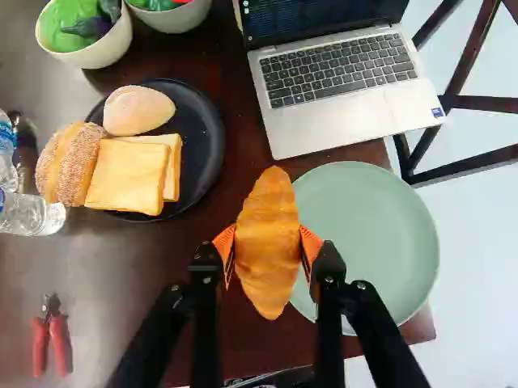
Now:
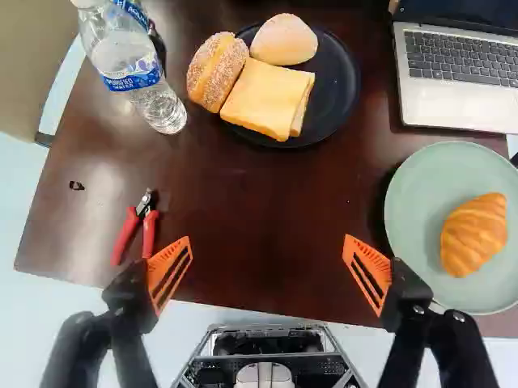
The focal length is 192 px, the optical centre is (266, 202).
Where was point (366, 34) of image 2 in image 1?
[225, 71]
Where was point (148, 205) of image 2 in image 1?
[49, 312]
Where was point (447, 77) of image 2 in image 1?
[310, 97]
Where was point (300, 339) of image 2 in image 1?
hidden
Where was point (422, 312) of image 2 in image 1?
on the gripper
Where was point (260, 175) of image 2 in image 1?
[149, 251]
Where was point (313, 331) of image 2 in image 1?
hidden
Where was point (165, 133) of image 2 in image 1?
[46, 234]
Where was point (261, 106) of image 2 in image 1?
[123, 188]
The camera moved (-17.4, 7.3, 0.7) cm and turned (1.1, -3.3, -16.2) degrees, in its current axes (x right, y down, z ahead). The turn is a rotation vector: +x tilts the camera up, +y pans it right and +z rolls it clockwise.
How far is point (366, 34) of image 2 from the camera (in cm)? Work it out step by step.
In image 1: (225, 71)
Lens distortion: small
Corrected for the turn = (225, 71) rotated by (-1.1, 3.3, 16.2) degrees = (274, 72)
Shift in x = 274 - 366 = -92 px
Pixels from centre = 274 - 266 = 8 px
Depth = (focal length * move right - pixels from centre * move ahead) / shift = (192 * (-17.4) - 8 * 0.7) / (-92) = (-3340.8 - 5.6) / (-92) = -3346.4 / (-92) = 36.4 cm
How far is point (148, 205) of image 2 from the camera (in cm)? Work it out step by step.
In image 1: (49, 312)
Lens distortion: too large to triangulate
Estimated depth: about 29.2 cm
